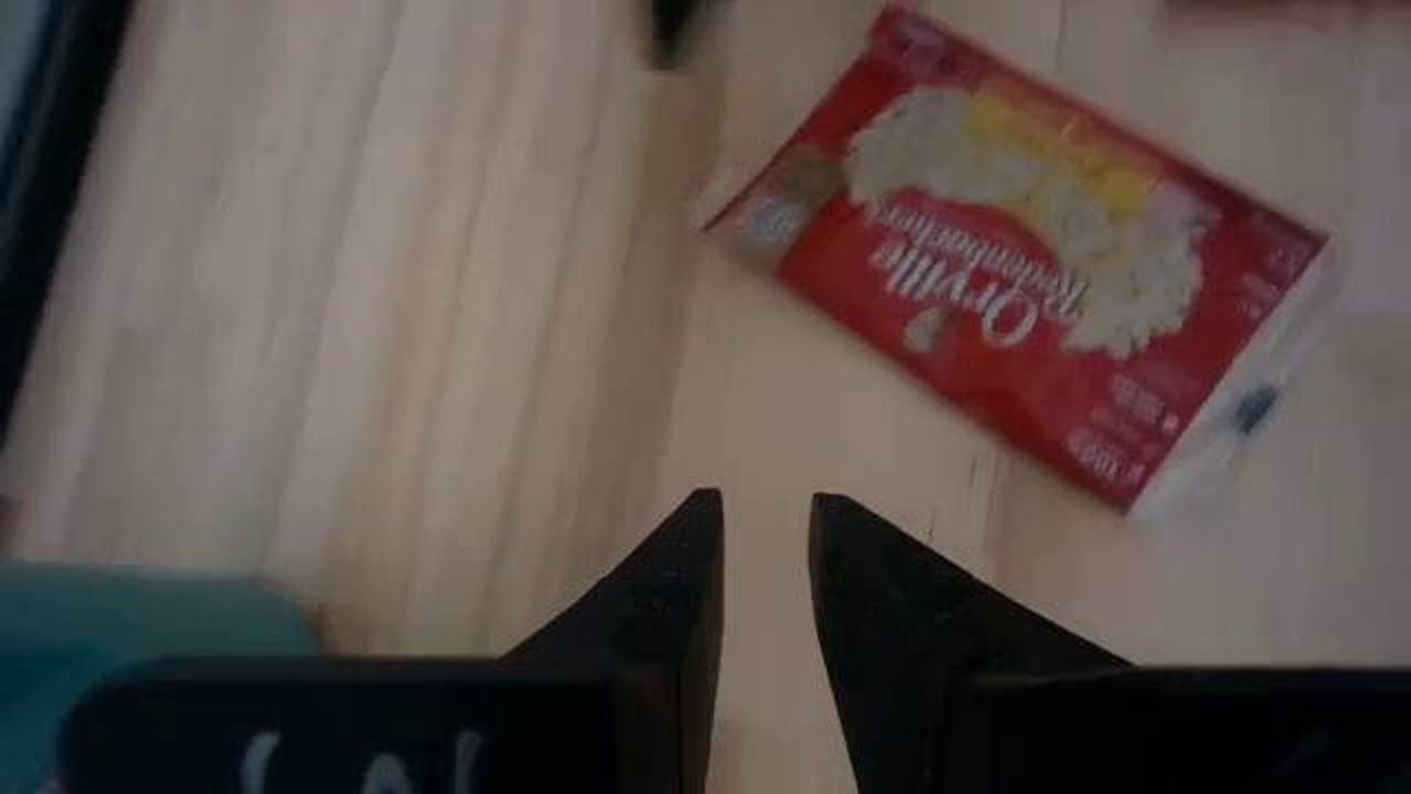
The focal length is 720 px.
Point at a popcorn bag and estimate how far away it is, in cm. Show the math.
Pixel: (1081, 285)
Opposite edges: (812, 114), (1271, 404)
Size in the image = √((1271 - 812)² + (404 - 114)²) = 543 px
Physical size ≈ 17.2 cm
Depth = focal length × physical size / size in the image = 720 × 17.2 / 543 = 22.8 cm
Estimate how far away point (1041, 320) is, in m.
0.226
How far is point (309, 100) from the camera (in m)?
0.292
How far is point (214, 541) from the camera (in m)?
0.267
